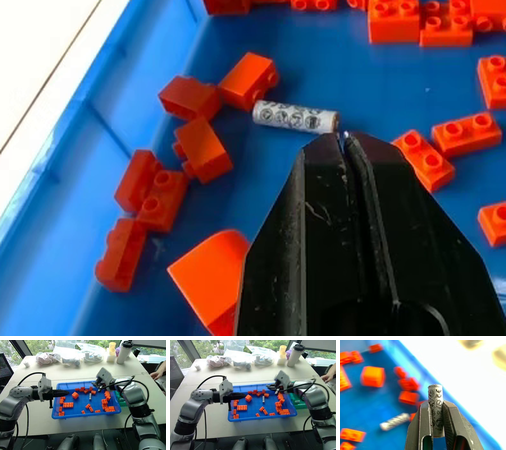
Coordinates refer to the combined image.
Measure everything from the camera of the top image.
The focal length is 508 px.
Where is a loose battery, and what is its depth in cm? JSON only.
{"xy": [293, 118], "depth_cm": 26.4}
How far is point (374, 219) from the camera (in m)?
0.07
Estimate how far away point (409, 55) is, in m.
0.29
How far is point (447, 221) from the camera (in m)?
0.07
